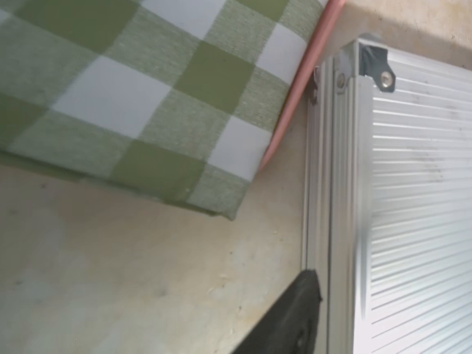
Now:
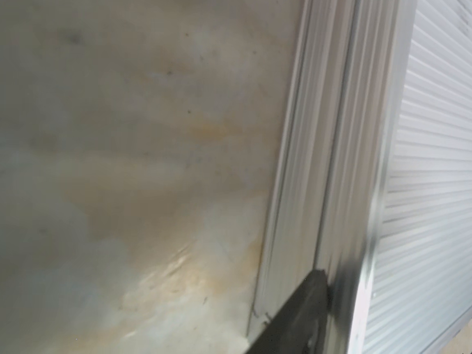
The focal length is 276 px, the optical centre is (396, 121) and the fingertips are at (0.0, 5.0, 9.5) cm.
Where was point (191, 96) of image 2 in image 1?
[240, 295]
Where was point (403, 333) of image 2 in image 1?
out of view
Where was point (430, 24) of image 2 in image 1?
[392, 200]
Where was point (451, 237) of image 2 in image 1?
out of view
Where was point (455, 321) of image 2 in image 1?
out of view
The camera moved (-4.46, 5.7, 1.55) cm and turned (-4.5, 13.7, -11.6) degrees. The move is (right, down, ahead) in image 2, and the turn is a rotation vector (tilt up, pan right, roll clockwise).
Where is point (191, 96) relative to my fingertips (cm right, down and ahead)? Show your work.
Same point in image 1: (240, 295)
Lens distortion: small, but non-square pixels can throw off triangulation
Depth ≈ 9.9 cm
Right of the camera = (x − centre x) × depth / focal length = (191 − 396) × 9.9 / 276 = -7.4 cm
Down from the camera = (y − centre y) × depth / focal length = (96 − 121) × 9.9 / 276 = -0.9 cm
From the fingertips = (right, down, depth) − fingertips = (-7.4, -0.9, 9.9) − (0.0, 5.0, 9.5) = (-7.4, -5.9, 0.4) cm
Is that point where the fingertips would close? no
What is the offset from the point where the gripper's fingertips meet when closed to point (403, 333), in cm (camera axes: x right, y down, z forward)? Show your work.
Same point in image 1: out of view, so can't triangulate
Depth ≈ 11.9 cm
Right of the camera ≈ 0.3 cm
Down from the camera ≈ 8.5 cm
From the fingertips = (right, down, depth) − fingertips = (0.3, 8.5, 11.9) − (0.0, 5.0, 9.5) = (0.3, 3.5, 2.4) cm
Is that point where the fingertips would close? no
